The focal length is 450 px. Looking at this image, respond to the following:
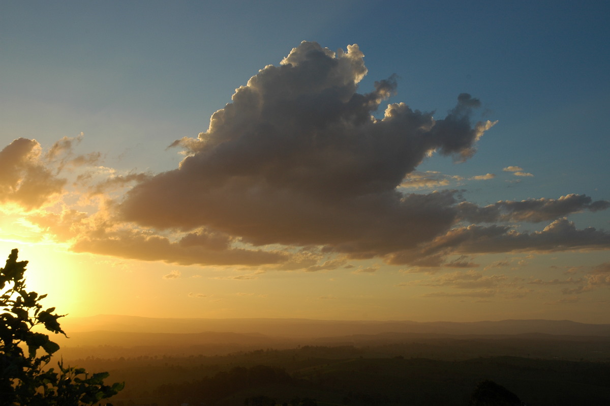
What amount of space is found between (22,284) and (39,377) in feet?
5.94

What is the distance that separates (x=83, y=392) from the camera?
855 centimetres

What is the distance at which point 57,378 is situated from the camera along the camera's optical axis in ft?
28.3

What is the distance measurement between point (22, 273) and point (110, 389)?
8.92 feet

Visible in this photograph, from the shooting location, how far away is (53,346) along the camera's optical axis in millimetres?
7520

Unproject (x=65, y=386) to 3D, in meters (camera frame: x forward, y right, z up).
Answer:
(8.50, -4.57, -3.50)

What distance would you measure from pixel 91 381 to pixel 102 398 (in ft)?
1.25

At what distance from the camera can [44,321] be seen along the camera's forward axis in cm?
783

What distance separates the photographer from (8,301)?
8000 millimetres

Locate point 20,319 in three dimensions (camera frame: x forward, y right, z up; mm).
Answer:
(7871, -5036, -2053)

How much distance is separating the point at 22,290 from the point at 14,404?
2059mm

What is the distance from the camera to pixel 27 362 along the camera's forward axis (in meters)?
8.02

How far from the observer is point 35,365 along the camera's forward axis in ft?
26.8

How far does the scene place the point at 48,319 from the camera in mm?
7883

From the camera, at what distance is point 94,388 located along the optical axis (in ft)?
28.0

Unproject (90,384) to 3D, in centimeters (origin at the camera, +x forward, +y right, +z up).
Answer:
(850, -410, -346)
